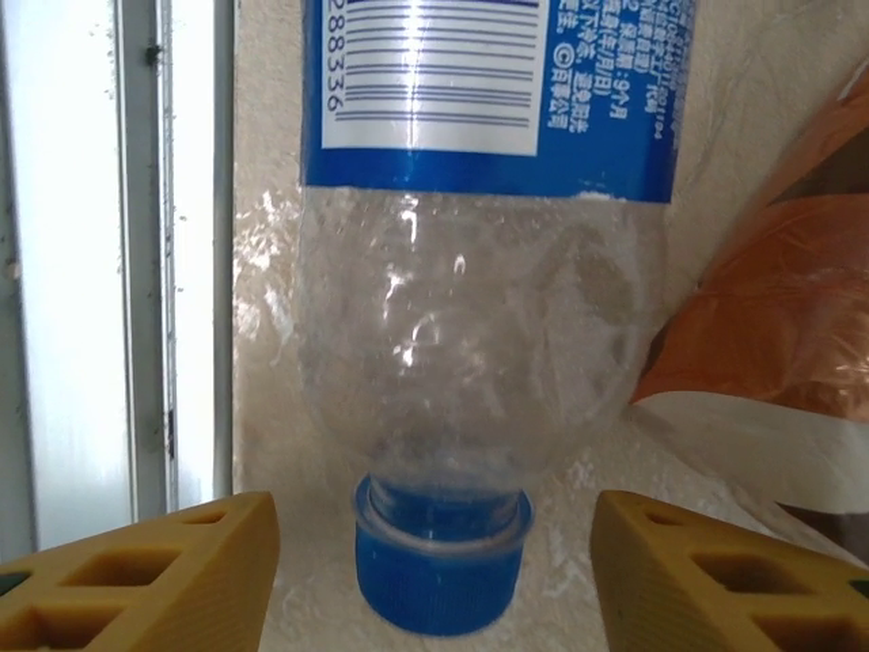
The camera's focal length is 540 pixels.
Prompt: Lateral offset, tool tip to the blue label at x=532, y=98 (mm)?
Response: 10 mm to the right.

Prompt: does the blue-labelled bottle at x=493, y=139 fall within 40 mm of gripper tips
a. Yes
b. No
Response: b

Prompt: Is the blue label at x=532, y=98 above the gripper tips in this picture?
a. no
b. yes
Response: b

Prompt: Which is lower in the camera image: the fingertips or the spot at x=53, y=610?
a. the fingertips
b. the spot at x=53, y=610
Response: b

